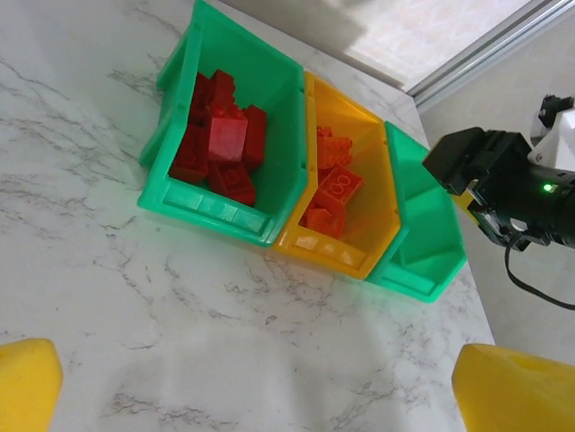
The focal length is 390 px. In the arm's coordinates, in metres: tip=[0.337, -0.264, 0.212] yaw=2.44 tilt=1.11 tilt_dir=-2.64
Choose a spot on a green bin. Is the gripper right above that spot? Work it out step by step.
Green bin: pixel (268, 79)
Spot straight below the gripper: (66, 404)
Error right in the image ≈ 0.110 m
Error up in the image ≈ 0.302 m
Image right, in the arm's axes = (cos(yaw), sin(yaw)) = (cos(2.44), sin(2.44)) = (-0.764, 0.645)
Image up, in the arm's axes = (-sin(yaw), cos(yaw)) = (-0.645, -0.764)
Move = error right * image right + error up * image up = 0.110 * (-0.764, 0.645) + 0.302 * (-0.645, -0.764) = (-0.279, -0.160) m
Goal = tip + move = (0.337, -0.264) + (-0.279, -0.160) = (0.058, -0.424) m
Length of the move = sqrt((-0.279)^2 + (-0.160)^2) = 0.322 m
Lined up (within 0.02 m)? 0.322 >= 0.02, so no
